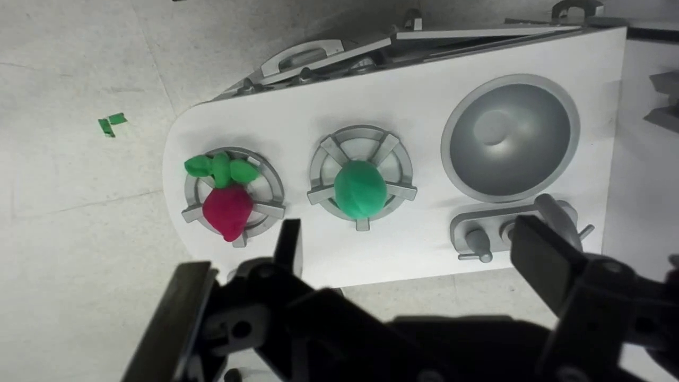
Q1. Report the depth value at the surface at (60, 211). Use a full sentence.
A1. Measured from the camera, the surface at (60, 211) is 103.4 centimetres away.

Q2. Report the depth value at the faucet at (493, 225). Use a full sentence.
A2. Measured from the camera, the faucet at (493, 225) is 50.7 centimetres away.

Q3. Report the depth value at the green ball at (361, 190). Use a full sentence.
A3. Measured from the camera, the green ball at (361, 190) is 44.0 centimetres away.

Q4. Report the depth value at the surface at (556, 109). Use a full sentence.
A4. Measured from the camera, the surface at (556, 109) is 45.7 centimetres away.

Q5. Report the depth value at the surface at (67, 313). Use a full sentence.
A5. Measured from the camera, the surface at (67, 313) is 118.9 centimetres away.

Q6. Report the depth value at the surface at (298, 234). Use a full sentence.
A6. Measured from the camera, the surface at (298, 234) is 14.1 centimetres away.

